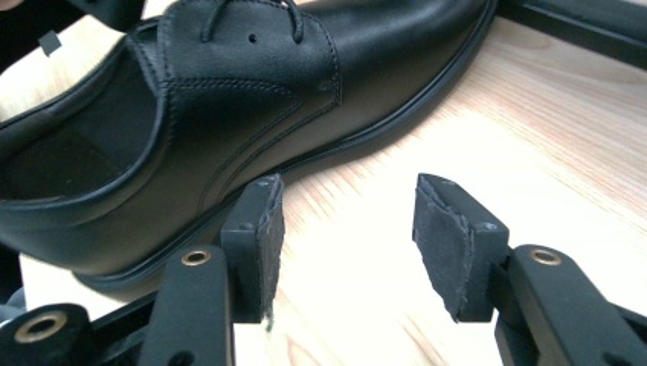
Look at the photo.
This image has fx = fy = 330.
how far away is the shoe at [231, 99] from the camera in this shot
Give it in inches. Answer in JSON.
Answer: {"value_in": 5.0}
I'd like the distance from the camera to the point at [521, 70]. Give it in inches. Answer in JSON.
Answer: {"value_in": 7.7}
In this picture, how far from the camera is the point at [511, 64] in inches? Answer in JSON.
Answer: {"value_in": 7.8}
The point at [188, 90] is less than 2 inches from camera, true? Answer in JSON.
Answer: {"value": false}
Distance from the shoe at [231, 99] to the point at [153, 49] in inches? Answer in JSON.
Answer: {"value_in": 1.2}
Can you tell how far the point at [186, 115] is from the camera in inches? Answer in JSON.
Answer: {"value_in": 4.7}
